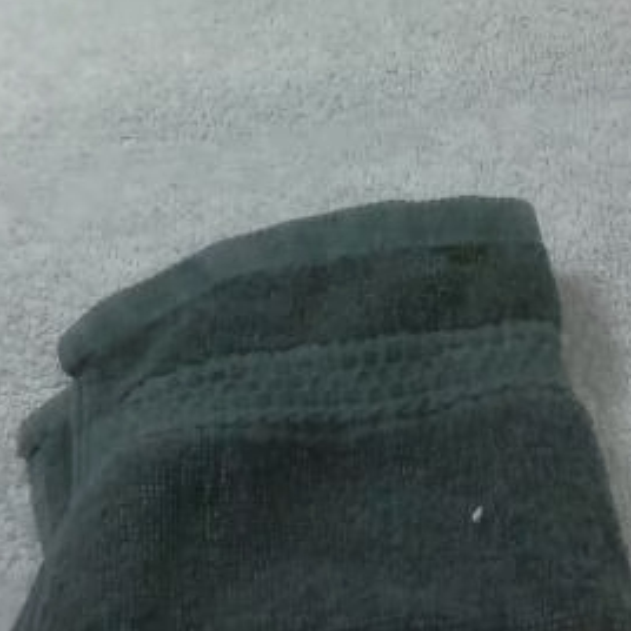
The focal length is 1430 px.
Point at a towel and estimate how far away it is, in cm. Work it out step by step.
Location: (316, 472)
Opposite edges: (35, 521), (586, 419)
Size in pixels = sqrt((586 - 35)**2 + (521 - 419)**2) = 560 px
Physical size ~ 14.7 cm
Distance = focal length * physical size / size in pixels = 1430 * 14.7 / 560 = 37.5 cm
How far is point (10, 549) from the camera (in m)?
0.38
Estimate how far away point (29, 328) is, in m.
0.44
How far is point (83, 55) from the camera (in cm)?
52.5
